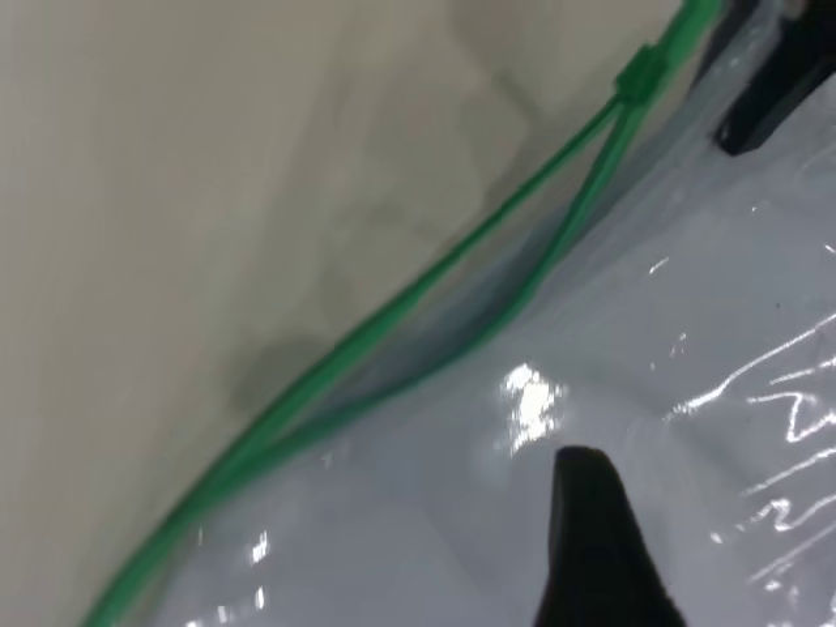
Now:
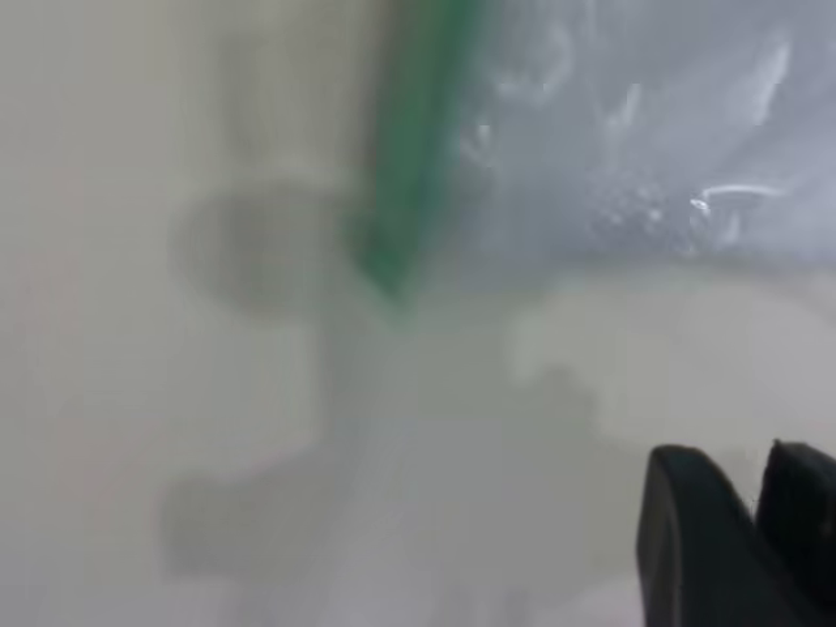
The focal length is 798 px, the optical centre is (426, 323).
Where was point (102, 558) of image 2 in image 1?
out of view
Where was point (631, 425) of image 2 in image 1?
out of view
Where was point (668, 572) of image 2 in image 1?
on the gripper
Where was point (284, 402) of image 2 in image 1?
out of view
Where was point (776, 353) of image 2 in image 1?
out of view
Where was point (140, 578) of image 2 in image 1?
out of view
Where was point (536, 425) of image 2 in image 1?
out of view
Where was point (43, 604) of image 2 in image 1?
out of view
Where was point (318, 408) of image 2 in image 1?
out of view
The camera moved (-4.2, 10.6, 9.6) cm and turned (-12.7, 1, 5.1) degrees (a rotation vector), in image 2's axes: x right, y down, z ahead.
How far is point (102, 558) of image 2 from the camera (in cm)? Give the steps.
Same point in image 1: out of view, so can't triangulate
Depth by eye ≈ 21.0 cm
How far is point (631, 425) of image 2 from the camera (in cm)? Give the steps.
Same point in image 1: out of view, so can't triangulate
Depth by eye ≈ 21.7 cm
